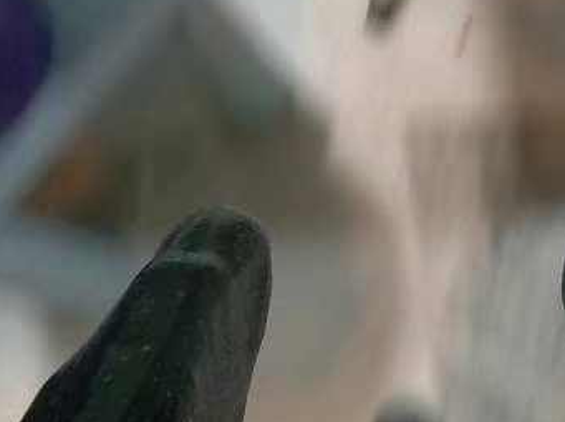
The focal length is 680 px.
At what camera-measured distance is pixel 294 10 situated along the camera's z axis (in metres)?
0.771

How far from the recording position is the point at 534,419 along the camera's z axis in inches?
24.80

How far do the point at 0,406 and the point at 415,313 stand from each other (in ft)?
1.450

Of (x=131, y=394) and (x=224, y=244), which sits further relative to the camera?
(x=224, y=244)

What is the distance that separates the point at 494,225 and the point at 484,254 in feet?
0.108

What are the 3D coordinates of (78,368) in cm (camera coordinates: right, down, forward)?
(-1.9, 1.5, 6.6)

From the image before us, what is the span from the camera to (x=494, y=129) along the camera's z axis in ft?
2.362

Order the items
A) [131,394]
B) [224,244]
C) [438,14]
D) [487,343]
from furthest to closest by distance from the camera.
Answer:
[438,14], [487,343], [224,244], [131,394]

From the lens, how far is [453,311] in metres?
0.670

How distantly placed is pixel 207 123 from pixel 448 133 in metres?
0.274

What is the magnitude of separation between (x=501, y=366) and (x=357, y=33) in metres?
0.395

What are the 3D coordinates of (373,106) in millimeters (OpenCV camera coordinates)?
(101, -116, 735)

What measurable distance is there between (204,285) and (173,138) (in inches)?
29.16

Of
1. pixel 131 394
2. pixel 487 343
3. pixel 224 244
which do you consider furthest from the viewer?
pixel 487 343

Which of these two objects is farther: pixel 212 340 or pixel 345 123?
pixel 345 123

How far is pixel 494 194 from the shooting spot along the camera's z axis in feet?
2.288

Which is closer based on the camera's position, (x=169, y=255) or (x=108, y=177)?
(x=169, y=255)

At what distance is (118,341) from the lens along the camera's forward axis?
0.068 m

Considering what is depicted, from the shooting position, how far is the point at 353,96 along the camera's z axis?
741 millimetres

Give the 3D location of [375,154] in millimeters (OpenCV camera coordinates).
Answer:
(101, -62, 723)

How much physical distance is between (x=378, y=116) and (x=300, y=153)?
0.095 meters

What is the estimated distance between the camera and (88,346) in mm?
68

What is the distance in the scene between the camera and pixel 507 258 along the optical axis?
0.675m
